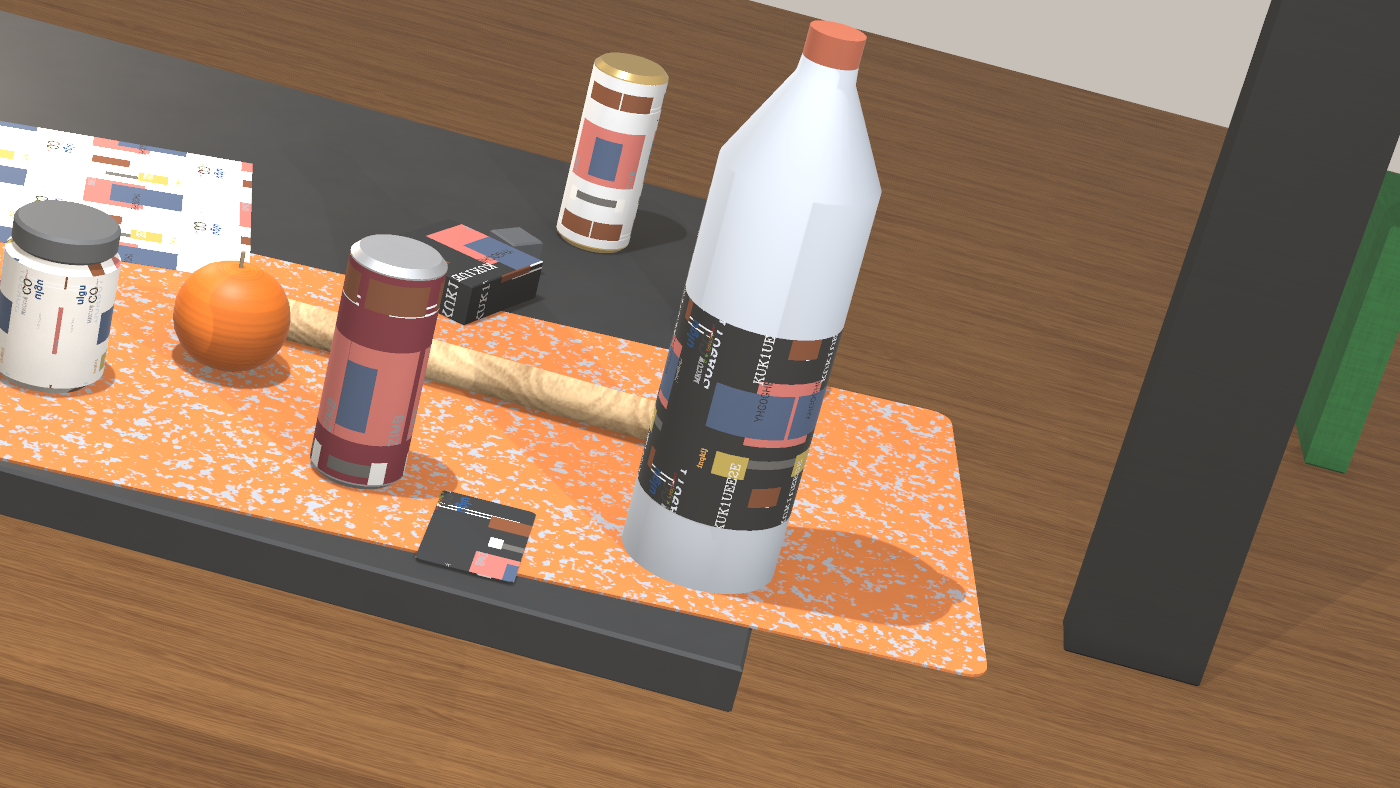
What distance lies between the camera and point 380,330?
140.9 cm

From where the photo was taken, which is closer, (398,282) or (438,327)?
(398,282)

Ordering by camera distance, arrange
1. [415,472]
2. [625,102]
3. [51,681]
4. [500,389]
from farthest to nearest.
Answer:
[51,681] > [625,102] > [500,389] > [415,472]

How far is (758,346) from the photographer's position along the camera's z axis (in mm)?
1379

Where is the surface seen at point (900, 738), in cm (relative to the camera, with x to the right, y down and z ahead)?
(24.1, 41.4, 316.3)

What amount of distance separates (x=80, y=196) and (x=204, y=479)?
1.260ft

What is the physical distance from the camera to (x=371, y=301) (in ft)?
4.606

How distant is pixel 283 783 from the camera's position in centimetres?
277.4

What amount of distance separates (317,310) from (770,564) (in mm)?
336

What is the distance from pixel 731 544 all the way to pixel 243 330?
0.314m

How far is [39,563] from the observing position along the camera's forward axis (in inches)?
120.45

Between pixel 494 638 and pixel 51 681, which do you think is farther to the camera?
pixel 51 681

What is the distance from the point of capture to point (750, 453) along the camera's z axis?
140.5 centimetres

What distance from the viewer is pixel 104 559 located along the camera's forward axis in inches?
122.14

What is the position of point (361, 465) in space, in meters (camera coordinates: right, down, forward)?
(-0.185, 0.039, 1.442)

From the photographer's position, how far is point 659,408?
56.26 inches

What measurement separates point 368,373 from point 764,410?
0.215 m
